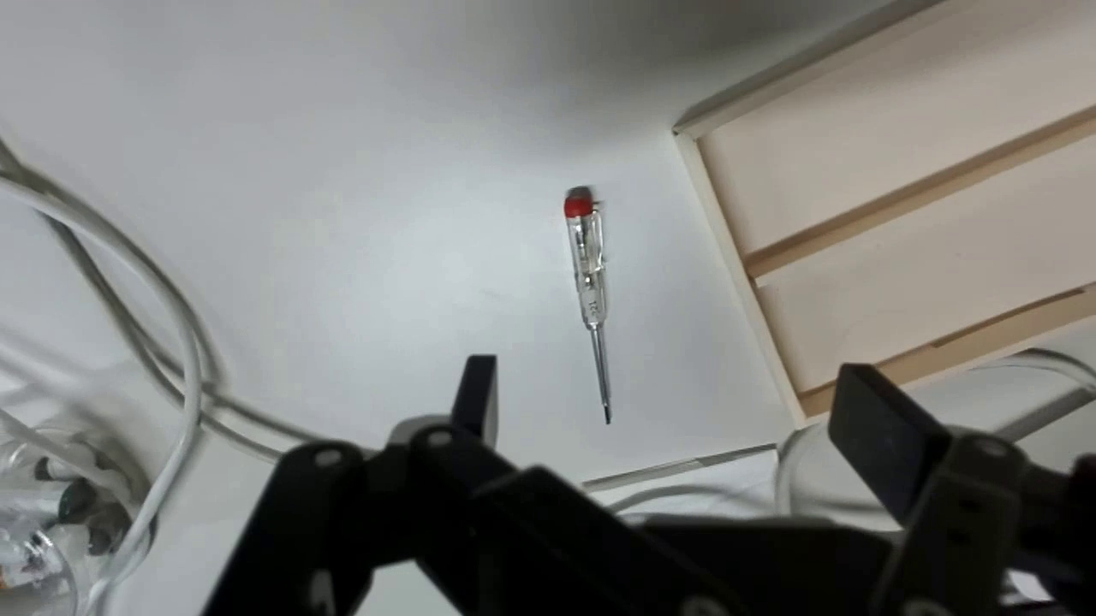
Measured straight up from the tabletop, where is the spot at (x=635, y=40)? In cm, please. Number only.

0.0

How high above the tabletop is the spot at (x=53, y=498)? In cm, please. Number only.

3.9

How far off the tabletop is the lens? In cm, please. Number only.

33.7

